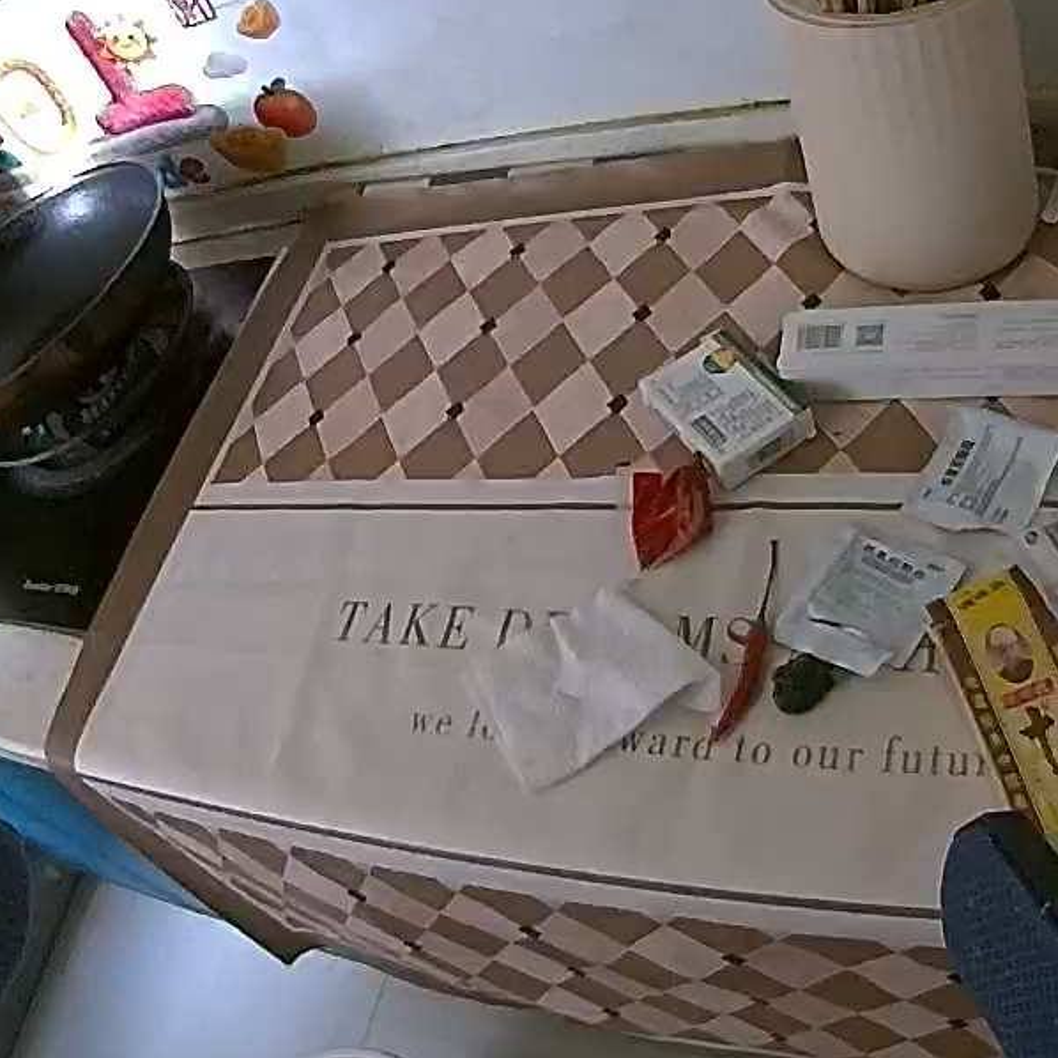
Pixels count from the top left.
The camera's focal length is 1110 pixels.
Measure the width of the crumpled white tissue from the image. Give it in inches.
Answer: The width of the crumpled white tissue is 4.6 inches.
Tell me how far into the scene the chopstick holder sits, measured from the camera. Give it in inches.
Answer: Seen from the camera, the chopstick holder lies at a depth of 23.7 inches.
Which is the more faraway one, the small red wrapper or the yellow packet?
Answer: Between the small red wrapper and the yellow packet, the one lying at greater depth is the small red wrapper.
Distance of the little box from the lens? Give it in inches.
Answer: From the lens, the little box is about 27.1 inches away.
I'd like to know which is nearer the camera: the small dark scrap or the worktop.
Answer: Checking the small dark scrap against the worktop, the one with less depth is the worktop.
